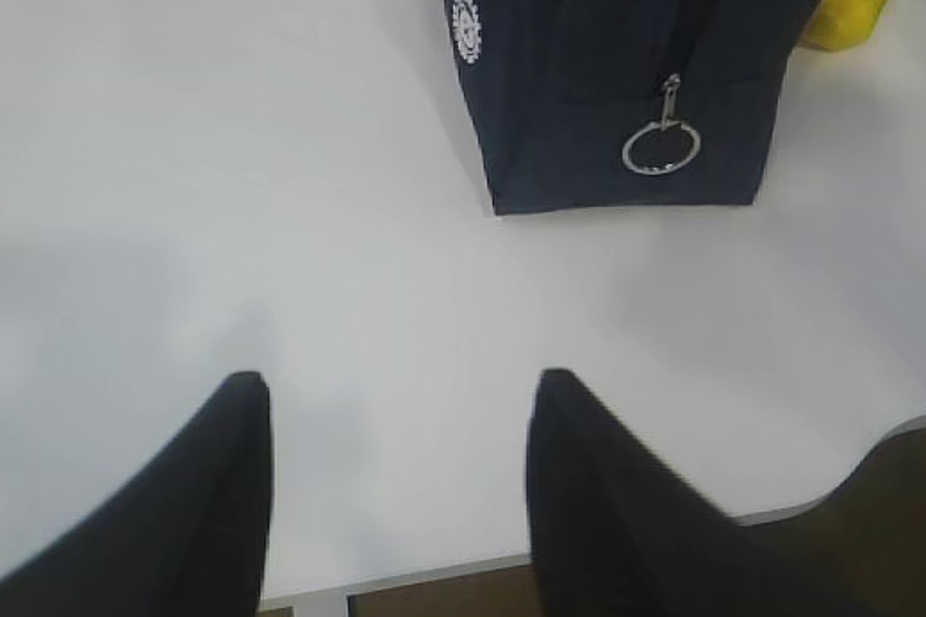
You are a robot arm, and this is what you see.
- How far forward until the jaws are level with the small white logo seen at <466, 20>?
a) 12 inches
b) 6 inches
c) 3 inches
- a
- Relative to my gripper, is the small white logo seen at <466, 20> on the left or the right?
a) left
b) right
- b
